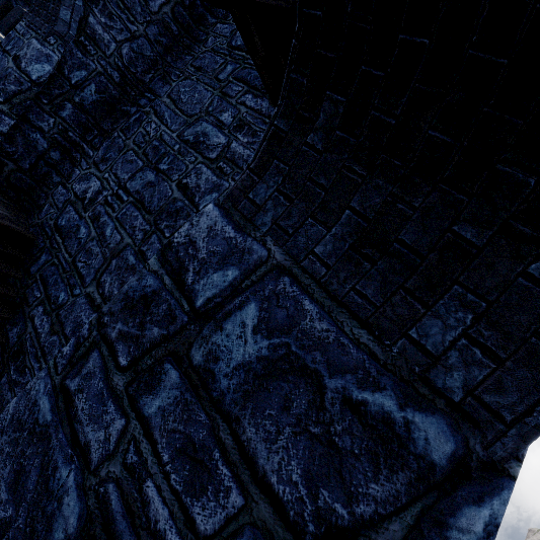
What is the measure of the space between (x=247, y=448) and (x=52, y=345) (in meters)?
4.52

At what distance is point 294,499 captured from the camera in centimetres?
149

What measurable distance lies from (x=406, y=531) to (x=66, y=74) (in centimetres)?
802

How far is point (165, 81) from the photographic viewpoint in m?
6.53

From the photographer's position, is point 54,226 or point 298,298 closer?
point 298,298

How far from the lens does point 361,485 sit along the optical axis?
1.42 m

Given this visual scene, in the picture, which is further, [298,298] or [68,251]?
[68,251]

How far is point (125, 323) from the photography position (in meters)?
2.28

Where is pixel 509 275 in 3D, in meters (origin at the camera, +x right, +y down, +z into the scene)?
(1.00, 0.02, 1.38)

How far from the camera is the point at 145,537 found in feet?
5.50

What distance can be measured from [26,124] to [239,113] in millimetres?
4291

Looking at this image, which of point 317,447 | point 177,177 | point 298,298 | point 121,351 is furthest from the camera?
point 177,177

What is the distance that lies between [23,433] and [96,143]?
6.12 meters

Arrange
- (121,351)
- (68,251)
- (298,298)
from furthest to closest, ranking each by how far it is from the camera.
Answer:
(68,251), (121,351), (298,298)

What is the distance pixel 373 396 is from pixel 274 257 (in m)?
0.94

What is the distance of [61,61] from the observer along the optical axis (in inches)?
231

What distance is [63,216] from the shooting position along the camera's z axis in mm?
6096

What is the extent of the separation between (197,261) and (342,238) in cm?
101

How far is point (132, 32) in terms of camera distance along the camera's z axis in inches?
246

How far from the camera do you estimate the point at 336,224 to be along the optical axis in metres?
1.89

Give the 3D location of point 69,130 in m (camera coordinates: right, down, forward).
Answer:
(-4.17, -2.91, 6.58)

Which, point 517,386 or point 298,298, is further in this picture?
point 298,298

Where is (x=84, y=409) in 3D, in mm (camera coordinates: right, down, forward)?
(-1227, 919, 2132)
